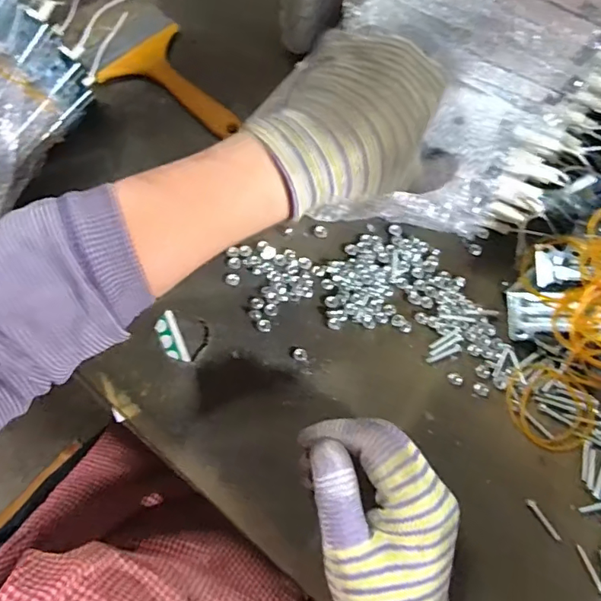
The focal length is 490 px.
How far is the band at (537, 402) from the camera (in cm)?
35.0
